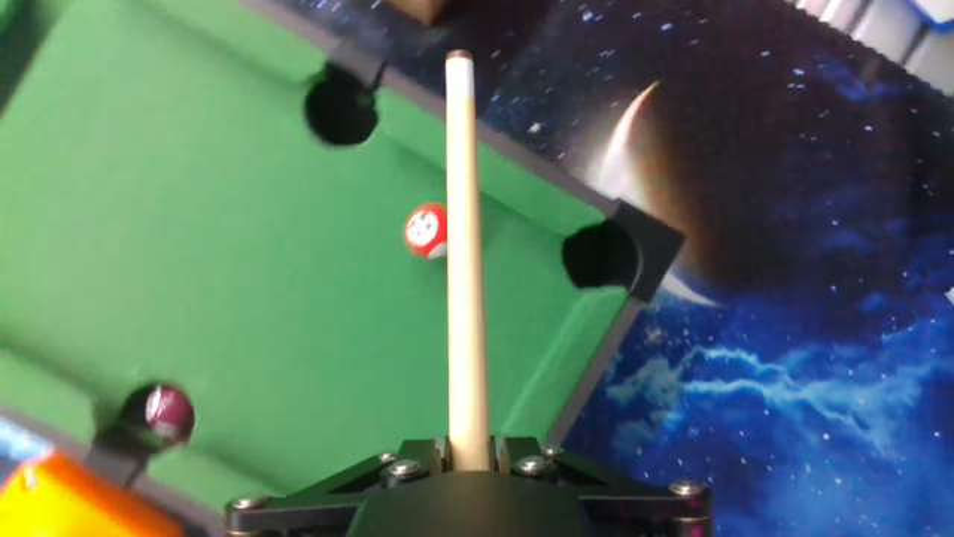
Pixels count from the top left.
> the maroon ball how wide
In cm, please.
Just about 2.2 cm.
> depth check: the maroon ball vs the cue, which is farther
The maroon ball is further away.
